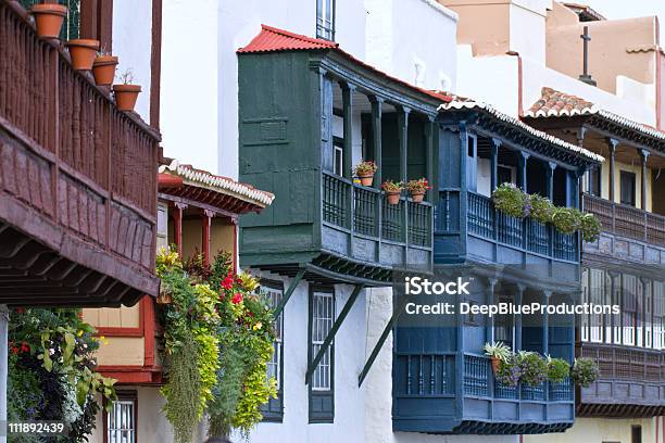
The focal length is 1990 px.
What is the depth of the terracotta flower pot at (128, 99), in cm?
1404.7
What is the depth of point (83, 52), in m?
12.781
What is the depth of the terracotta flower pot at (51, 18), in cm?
1165.6
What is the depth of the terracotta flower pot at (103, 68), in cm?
1348.4
